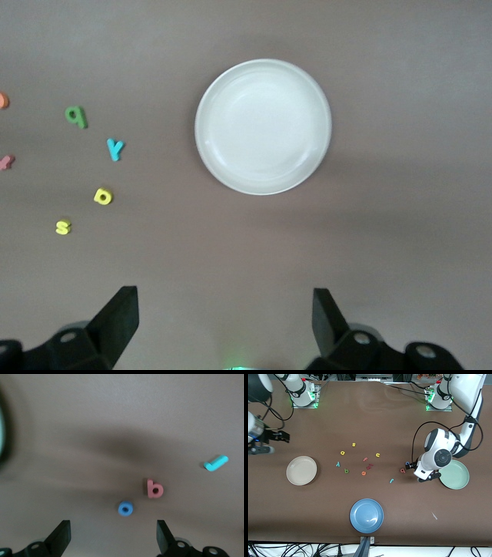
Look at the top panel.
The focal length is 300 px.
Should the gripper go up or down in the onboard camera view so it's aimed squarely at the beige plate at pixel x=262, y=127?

Up

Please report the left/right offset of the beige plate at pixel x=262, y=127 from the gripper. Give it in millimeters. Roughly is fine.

Right by 36mm

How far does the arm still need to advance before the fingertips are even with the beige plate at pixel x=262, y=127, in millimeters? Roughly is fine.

Roughly 308mm

